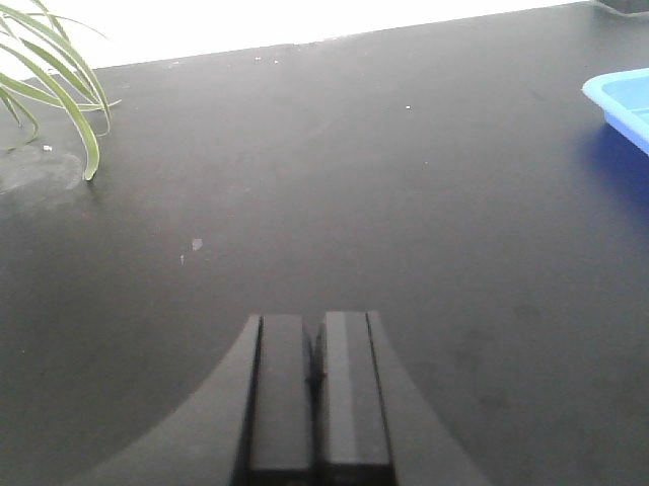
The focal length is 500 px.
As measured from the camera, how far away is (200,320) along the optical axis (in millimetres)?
311

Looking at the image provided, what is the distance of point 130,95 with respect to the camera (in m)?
0.666

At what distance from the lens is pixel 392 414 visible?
8.0cm

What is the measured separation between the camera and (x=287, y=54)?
0.719m

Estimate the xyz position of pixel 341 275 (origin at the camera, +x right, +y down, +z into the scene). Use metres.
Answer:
(0.018, 0.035, 0.328)

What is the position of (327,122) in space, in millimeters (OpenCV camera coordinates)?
(14, -107, 525)

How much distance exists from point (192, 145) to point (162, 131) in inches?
2.47

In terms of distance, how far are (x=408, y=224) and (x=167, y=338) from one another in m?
0.181

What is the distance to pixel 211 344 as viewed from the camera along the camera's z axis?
0.294 metres

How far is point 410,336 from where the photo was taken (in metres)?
0.278

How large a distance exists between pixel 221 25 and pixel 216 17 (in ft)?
0.043

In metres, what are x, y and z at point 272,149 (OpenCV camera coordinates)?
(-0.041, -0.073, 0.491)

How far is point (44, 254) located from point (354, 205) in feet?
0.807

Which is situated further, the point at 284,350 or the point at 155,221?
the point at 155,221

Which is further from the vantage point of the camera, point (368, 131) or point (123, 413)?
point (368, 131)

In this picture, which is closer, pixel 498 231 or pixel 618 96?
pixel 498 231

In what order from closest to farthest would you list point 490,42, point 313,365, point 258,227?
point 313,365 < point 258,227 < point 490,42

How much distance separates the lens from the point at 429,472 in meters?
0.067

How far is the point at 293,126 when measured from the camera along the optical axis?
0.526 m

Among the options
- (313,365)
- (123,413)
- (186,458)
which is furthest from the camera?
(123,413)

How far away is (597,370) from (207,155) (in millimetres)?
379

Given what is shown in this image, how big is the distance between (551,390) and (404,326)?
0.258 feet

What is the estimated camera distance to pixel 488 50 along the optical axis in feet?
2.079
